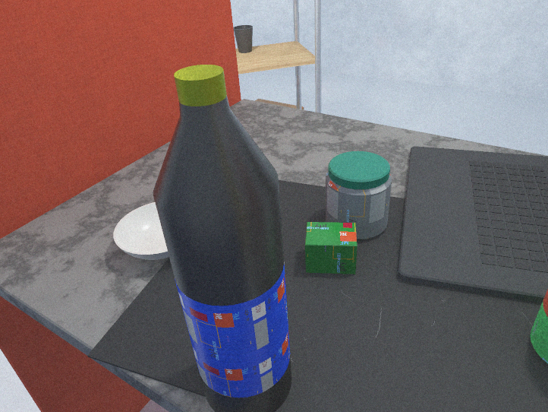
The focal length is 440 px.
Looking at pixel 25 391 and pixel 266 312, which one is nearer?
pixel 266 312

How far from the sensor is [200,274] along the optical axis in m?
0.301

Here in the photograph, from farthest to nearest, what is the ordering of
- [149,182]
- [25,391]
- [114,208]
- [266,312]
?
[25,391] > [149,182] > [114,208] > [266,312]

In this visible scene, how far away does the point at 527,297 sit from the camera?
495 millimetres

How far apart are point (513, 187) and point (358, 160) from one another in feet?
0.872

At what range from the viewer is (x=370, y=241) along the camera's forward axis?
603 mm

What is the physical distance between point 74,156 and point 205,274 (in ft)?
1.836

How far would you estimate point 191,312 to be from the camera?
0.334m

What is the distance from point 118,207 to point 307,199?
12.22 inches

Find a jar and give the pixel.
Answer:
(359, 191)

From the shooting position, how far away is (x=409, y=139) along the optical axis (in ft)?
2.790

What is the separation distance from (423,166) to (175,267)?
0.541m

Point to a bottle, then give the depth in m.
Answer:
(226, 250), 0.287 m

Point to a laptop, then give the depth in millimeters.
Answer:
(489,218), 608 millimeters

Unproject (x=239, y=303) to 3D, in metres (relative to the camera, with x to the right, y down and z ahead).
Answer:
(-0.025, 0.071, 0.316)

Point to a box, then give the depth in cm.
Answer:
(331, 248), 53.1 cm

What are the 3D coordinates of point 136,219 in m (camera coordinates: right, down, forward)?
(-0.203, 0.019, 0.642)

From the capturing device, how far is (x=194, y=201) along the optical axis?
271mm

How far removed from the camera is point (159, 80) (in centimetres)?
86.5

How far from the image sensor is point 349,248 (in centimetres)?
52.8
